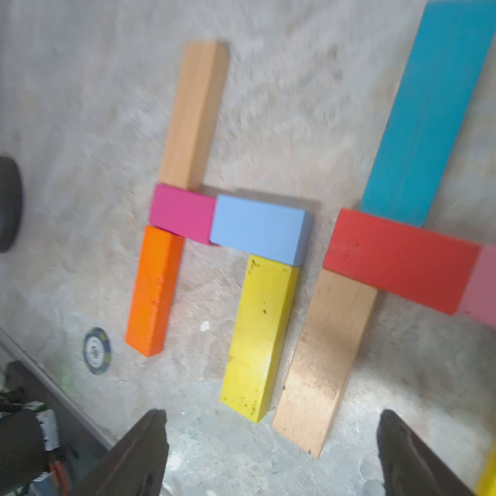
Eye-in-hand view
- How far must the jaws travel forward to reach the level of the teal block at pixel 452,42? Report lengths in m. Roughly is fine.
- About 0.08 meters
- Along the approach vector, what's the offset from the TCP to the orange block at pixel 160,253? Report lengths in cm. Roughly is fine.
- About 12 centimeters
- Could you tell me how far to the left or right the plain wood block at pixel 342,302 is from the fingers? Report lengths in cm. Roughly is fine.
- 4 centimeters right
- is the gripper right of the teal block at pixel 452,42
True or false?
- False
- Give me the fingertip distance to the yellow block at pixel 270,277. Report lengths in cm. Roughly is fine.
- About 8 centimeters
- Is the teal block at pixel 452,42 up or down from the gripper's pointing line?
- Up
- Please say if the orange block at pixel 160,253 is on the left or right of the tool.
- Left
